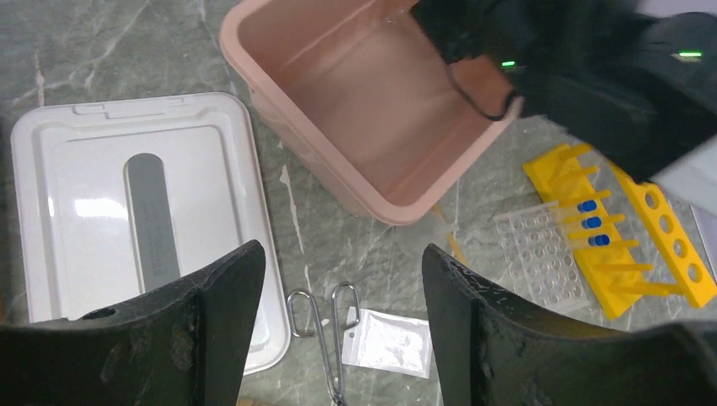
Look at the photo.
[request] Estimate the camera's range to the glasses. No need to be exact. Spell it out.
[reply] not found
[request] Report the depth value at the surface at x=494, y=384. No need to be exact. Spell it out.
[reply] seven centimetres
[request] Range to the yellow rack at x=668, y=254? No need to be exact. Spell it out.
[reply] forty-one centimetres
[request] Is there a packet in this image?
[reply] yes
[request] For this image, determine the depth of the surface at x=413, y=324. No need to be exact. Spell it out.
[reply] forty centimetres
